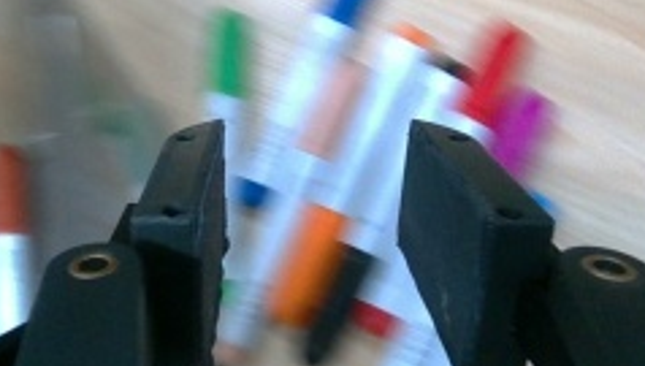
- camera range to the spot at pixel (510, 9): 264 millimetres
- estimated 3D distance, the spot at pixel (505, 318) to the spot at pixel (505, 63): 183 millimetres
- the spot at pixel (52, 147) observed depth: 281 millimetres
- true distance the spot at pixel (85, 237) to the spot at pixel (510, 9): 216 millimetres
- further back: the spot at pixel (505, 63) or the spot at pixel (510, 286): the spot at pixel (505, 63)
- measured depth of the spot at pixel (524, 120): 234 millimetres
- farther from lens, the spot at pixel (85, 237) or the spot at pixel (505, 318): the spot at pixel (85, 237)
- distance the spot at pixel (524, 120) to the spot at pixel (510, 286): 168 millimetres
